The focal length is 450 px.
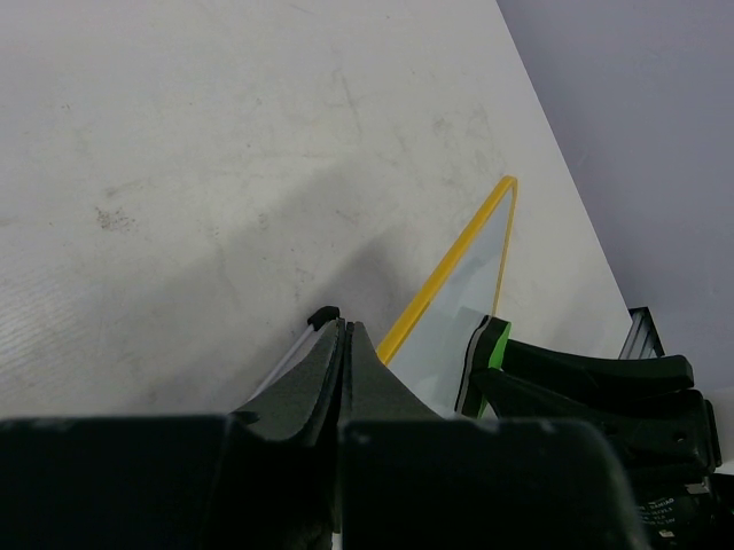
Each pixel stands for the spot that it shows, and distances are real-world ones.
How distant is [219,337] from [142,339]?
0.044 meters

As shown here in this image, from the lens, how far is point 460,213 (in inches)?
18.41

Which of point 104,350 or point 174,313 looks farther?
point 174,313

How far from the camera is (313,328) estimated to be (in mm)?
319

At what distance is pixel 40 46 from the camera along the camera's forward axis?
9.41 inches

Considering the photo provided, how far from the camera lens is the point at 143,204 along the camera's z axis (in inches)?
10.18

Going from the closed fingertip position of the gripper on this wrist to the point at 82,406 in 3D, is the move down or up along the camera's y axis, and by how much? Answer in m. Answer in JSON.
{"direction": "down", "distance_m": 0.045}

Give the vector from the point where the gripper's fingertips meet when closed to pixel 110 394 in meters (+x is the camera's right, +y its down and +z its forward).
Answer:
(-0.125, 0.042, 0.079)

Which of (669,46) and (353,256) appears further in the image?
(669,46)

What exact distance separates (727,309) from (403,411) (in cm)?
81.9

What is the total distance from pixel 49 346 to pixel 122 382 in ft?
0.123

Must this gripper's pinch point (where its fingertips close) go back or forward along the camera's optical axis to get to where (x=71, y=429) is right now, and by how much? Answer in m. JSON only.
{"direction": "back", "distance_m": 0.117}

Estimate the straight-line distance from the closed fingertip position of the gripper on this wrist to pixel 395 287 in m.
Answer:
0.235

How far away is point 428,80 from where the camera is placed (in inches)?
18.84

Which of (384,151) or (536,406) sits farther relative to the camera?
(384,151)

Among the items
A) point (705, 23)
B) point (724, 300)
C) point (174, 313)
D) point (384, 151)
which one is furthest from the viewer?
point (724, 300)

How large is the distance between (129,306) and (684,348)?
84.0cm

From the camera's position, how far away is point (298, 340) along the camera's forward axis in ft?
1.013

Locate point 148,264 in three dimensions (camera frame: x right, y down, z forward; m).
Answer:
(-0.122, -0.009, 0.254)

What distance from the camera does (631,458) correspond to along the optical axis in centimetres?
24.4

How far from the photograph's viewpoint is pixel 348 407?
80 mm

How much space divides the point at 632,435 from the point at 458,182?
304 millimetres

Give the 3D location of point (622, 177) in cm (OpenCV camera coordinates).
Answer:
(39.7, -15.9, 68.9)

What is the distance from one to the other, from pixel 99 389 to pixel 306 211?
17.8 centimetres

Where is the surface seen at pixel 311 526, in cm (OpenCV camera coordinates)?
(-0.8, 3.7, 6.7)

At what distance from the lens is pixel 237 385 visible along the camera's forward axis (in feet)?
0.898

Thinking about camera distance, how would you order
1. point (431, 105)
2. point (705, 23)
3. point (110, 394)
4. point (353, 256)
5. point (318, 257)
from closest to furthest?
1. point (110, 394)
2. point (318, 257)
3. point (353, 256)
4. point (431, 105)
5. point (705, 23)
